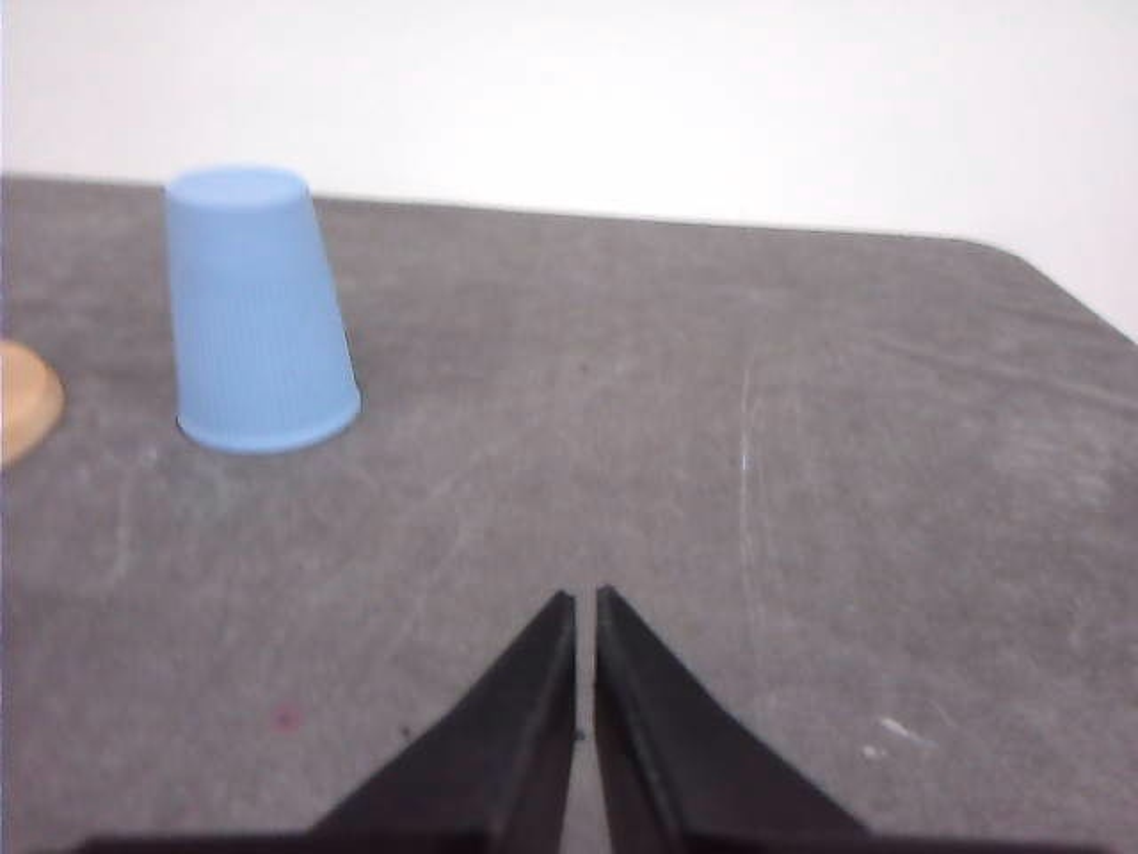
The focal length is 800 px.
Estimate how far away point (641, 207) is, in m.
0.705
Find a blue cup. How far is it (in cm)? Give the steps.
Pixel: (267, 381)
Opposite edges: (253, 167), (272, 451)
Size in pixels = √((272 − 253)² + (451 − 167)²) = 285 px
Physical size ≈ 12.4 cm
Depth = focal length × physical size / size in pixels = 800 × 12.4 / 285 = 34.8 cm
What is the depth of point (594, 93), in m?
0.660
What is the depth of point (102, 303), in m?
0.484
